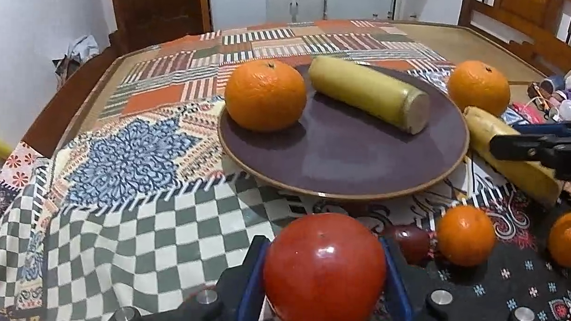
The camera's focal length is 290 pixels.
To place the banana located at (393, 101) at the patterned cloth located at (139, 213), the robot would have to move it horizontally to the left in the image.
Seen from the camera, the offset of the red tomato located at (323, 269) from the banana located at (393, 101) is 2 inches left, 3 inches down and 5 inches back.
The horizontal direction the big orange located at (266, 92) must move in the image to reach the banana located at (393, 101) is right.
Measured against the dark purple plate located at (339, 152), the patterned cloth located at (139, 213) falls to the left in the image.
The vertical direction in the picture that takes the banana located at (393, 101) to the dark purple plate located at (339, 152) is down.
